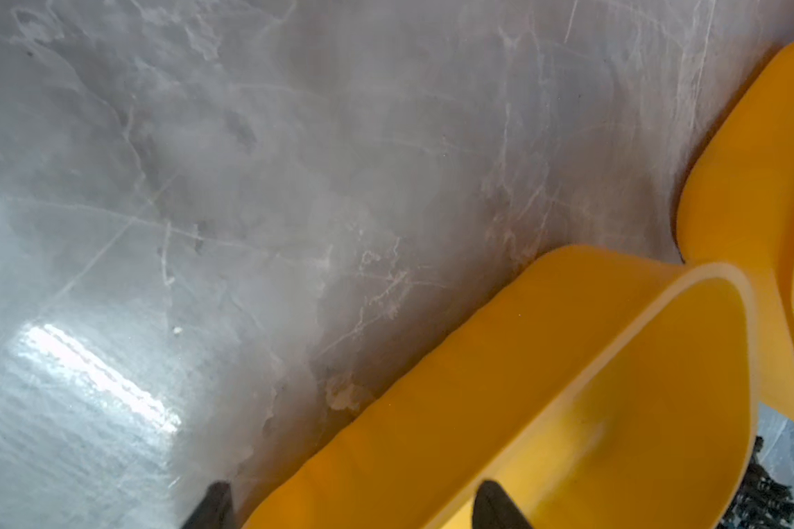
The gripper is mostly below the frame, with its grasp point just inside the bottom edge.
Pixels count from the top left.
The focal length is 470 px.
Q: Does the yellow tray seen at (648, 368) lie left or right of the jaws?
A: right
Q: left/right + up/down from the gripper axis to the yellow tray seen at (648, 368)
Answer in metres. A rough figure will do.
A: right 0.16 metres, down 0.08 metres
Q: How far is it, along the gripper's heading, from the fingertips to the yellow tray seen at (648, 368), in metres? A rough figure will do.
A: 0.13 metres
